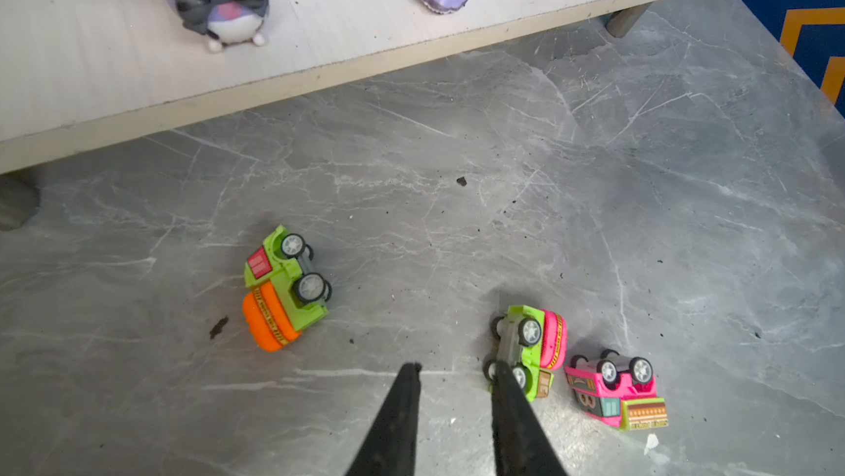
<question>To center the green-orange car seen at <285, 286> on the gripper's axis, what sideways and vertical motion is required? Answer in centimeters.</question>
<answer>8.1 centimeters to the left, 2.2 centimeters down</answer>
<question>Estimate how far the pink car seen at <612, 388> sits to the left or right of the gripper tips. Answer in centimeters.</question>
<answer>8.8 centimeters to the right</answer>
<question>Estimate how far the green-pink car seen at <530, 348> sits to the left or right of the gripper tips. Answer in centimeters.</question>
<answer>4.2 centimeters to the right</answer>
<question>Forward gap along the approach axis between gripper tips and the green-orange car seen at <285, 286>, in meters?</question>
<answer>approximately 0.064 meters</answer>
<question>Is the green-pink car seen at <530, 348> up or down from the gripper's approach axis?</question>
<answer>down</answer>
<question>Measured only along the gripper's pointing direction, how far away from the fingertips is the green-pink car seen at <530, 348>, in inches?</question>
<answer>approximately 2.4 inches</answer>
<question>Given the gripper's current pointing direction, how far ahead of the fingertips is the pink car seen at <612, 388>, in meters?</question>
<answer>approximately 0.055 meters</answer>
